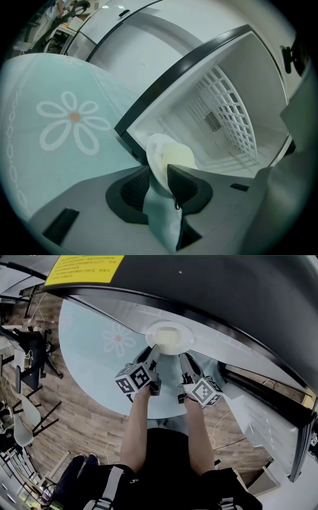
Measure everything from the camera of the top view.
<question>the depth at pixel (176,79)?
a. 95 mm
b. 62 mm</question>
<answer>a</answer>
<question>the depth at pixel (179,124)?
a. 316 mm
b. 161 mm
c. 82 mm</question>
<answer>a</answer>
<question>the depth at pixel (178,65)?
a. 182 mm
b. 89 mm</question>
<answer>b</answer>
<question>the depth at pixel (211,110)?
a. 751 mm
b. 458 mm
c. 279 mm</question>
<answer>c</answer>
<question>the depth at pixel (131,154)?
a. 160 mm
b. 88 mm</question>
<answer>a</answer>
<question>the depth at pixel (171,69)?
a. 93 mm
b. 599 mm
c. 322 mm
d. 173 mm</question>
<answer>a</answer>
